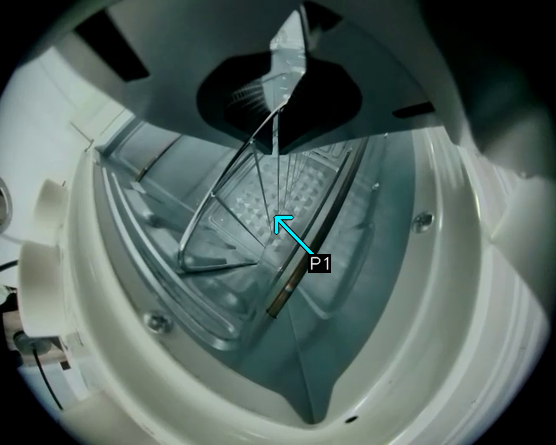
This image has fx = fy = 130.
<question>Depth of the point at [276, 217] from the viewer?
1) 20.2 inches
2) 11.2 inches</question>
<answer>2</answer>
